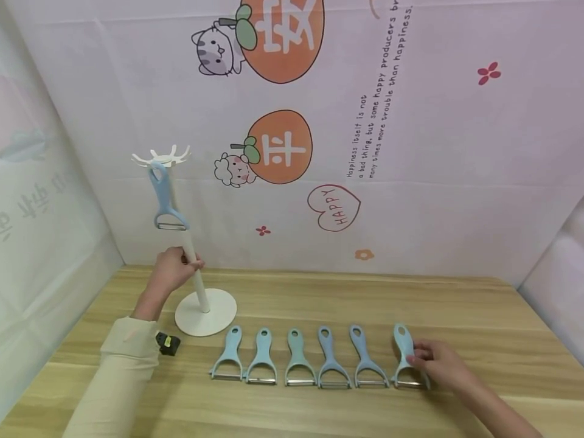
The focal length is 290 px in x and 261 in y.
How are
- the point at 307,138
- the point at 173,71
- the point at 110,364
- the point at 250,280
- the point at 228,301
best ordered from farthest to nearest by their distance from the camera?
the point at 250,280, the point at 228,301, the point at 307,138, the point at 173,71, the point at 110,364

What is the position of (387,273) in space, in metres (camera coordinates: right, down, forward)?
(0.247, 0.160, 0.791)

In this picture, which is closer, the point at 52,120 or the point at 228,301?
the point at 52,120

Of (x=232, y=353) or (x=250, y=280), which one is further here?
(x=250, y=280)

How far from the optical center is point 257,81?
46.7 cm

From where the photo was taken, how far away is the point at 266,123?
516 millimetres

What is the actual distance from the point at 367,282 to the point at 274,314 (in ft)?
0.86

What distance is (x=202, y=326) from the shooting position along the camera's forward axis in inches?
24.08

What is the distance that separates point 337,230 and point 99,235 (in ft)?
1.88

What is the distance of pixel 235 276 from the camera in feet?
2.45

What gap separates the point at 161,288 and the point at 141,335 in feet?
0.25

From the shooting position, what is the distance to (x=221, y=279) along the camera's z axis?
0.74 metres

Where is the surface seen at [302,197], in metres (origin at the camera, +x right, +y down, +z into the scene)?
(0.021, -0.052, 0.619)

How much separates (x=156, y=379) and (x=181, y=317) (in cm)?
14.4

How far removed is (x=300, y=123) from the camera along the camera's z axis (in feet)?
1.70

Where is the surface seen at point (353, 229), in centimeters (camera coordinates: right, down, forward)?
(13.9, 2.7, 68.5)

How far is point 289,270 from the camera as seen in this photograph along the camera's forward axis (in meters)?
0.78

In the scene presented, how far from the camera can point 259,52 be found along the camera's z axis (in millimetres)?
440

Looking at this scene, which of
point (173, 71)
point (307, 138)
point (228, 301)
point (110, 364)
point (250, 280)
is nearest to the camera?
point (110, 364)

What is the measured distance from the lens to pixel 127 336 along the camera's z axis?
1.235 feet

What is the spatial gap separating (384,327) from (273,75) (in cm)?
57.3

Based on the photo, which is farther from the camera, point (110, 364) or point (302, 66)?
point (302, 66)

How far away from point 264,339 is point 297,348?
6.7cm
